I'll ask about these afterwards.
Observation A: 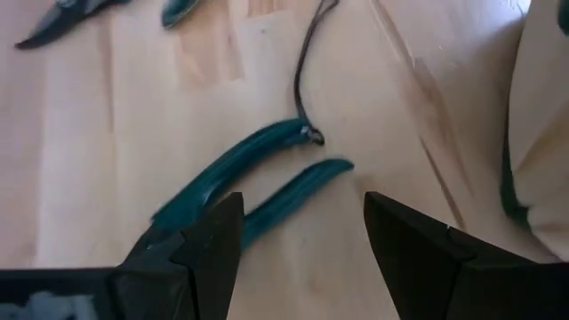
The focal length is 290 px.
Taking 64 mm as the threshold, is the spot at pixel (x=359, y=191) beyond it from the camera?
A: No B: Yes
B
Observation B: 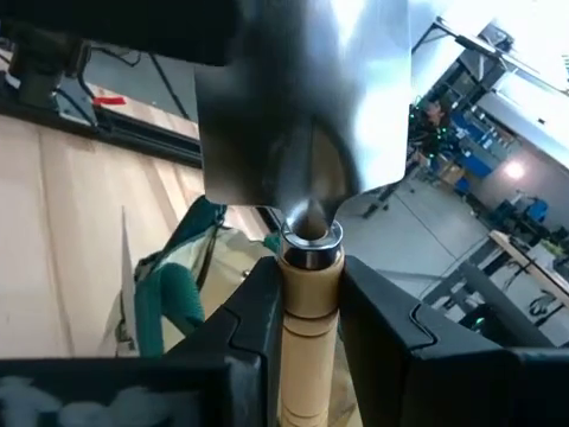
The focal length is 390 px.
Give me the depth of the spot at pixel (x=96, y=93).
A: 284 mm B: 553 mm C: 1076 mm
B
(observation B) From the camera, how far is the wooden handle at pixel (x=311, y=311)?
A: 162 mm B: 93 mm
B
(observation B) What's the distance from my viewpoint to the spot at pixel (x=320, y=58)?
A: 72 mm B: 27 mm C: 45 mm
A
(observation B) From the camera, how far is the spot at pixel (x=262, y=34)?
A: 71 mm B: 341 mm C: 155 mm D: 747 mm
A
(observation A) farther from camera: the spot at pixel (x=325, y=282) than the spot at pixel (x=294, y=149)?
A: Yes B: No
B
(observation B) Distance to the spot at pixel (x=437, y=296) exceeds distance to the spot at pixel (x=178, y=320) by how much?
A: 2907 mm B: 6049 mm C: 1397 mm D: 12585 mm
A
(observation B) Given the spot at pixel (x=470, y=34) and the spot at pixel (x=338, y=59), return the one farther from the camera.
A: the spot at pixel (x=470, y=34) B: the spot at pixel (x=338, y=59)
A
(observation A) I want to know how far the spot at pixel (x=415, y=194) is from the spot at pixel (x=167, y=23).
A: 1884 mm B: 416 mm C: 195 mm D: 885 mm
C
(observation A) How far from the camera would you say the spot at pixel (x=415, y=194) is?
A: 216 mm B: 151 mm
B
